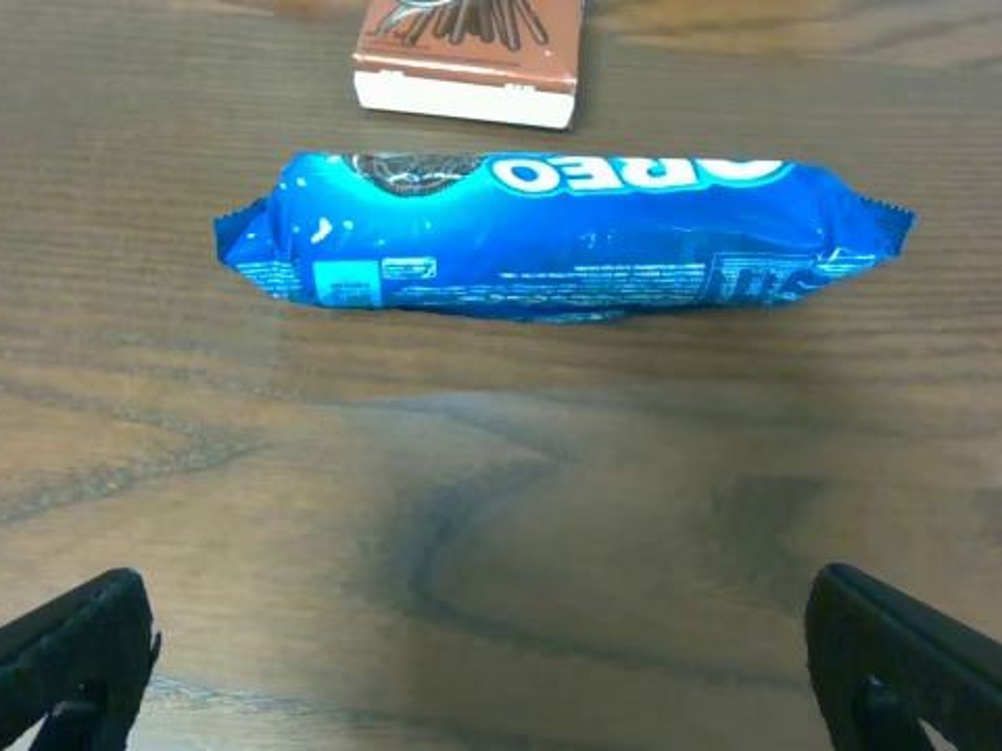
Judging by the image, how wide do you think the blue Oreo pack is (m)?
Approximately 0.047 m.
Estimate the actual length of the blue Oreo pack. (Unit: m)
Maybe 0.175 m.
Say the depth of the blue Oreo pack. (Unit: m)
Depth: 0.175 m.
